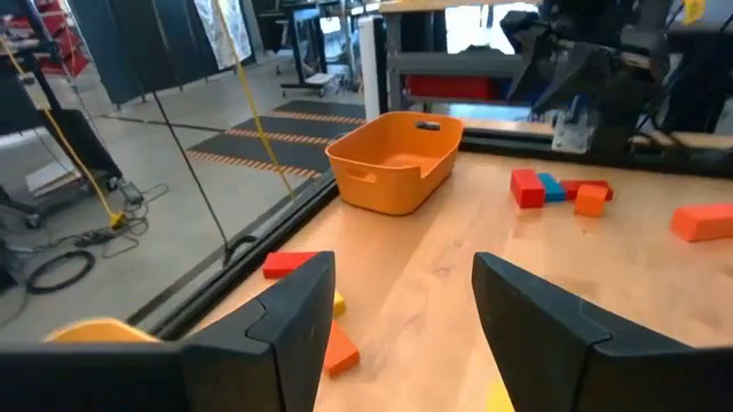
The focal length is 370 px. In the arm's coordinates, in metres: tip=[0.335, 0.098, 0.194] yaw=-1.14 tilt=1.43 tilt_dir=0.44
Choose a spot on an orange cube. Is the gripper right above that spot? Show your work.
Orange cube: pixel (591, 193)
Going straight down, the gripper lands: below the picture
Error right in the picture ≈ 0.251 m
Error up in the picture ≈ 0.326 m
Picture right, in the arm's axes = (cos(yaw), sin(yaw)) = (cos(-1.14), sin(-1.14)) = (0.418, -0.909)
Picture up, in the arm's axes = (-sin(yaw), cos(yaw)) = (0.909, 0.418)
Move = error right × picture right + error up × picture up = 0.251 × (0.418, -0.909) + 0.326 × (0.909, 0.418) = (0.401, -0.092) m
Goal = tip + move = (0.335, 0.098) + (0.401, -0.092) = (0.736, 0.006) m
Length of the move = √(0.401² + (-0.092)²) = 0.411 m
Lined up (within 0.02 m)? 0.411 ≥ 0.02, so no
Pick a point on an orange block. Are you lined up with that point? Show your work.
Orange block: pixel (701, 221)
Going straight down, the gripper lands: below the picture
Error right in the picture ≈ 0.334 m
Error up in the picture ≈ 0.257 m
Picture right, in the arm's axes = (cos(yaw), sin(yaw)) = (cos(-1.14), sin(-1.14)) = (0.418, -0.909)
Picture up, in the arm's axes = (-sin(yaw), cos(yaw)) = (0.909, 0.418)
Move = error right × picture right + error up × picture up = 0.334 × (0.418, -0.909) + 0.257 × (0.909, 0.418) = (0.373, -0.196) m
Goal = tip + move = (0.335, 0.098) + (0.373, -0.196) = (0.708, -0.098) m
Length of the move = √(0.373² + (-0.196)²) = 0.421 m
Lined up (within 0.02 m)? 0.421 ≥ 0.02, so no
